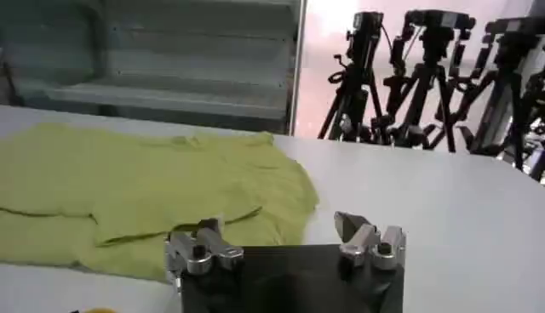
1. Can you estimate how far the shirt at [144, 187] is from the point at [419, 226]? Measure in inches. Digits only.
13.1
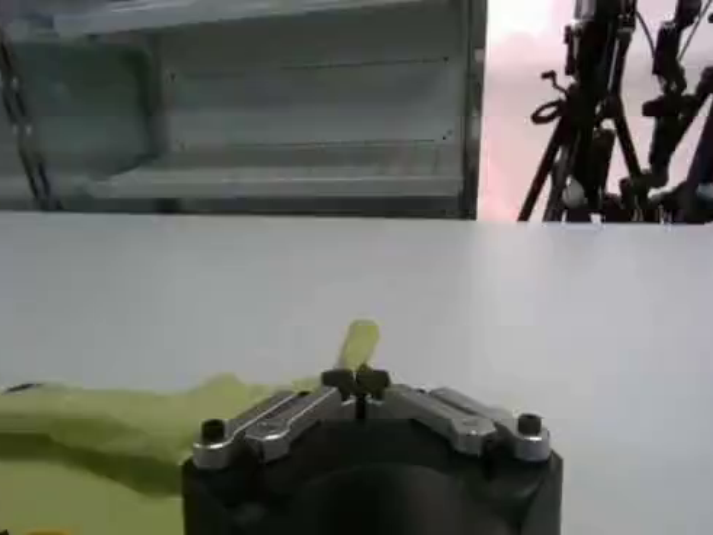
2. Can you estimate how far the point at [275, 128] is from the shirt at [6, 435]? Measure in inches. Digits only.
48.0
